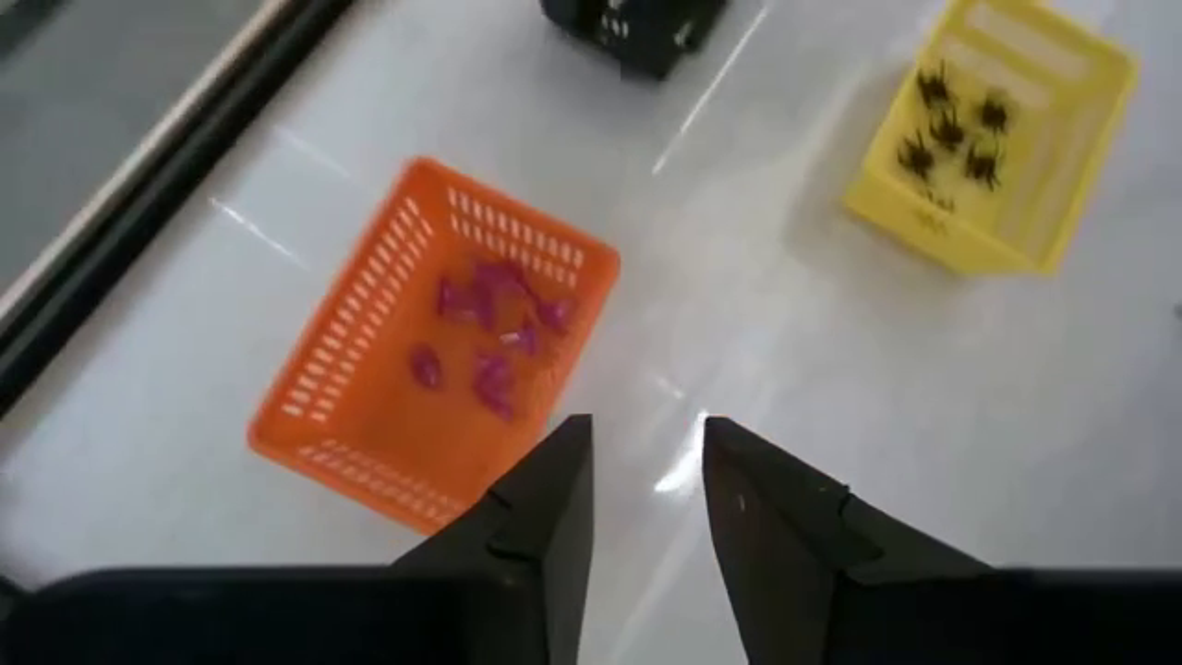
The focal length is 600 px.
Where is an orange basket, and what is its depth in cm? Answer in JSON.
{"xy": [409, 446], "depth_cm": 31.1}
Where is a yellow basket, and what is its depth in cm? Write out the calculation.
Pixel: (1016, 58)
Opposite edges: (902, 88), (1093, 186)
Span in the image = √((1093 - 902)² + (186 - 88)²) = 215 px
Actual span ≈ 12.2 cm
Depth = focal length × actual span / span in the image = 600 × 12.2 / 215 = 34.0 cm
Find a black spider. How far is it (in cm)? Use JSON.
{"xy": [916, 157], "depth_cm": 36.9}
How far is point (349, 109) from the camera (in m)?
0.35
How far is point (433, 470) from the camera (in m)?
0.31
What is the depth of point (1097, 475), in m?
0.34
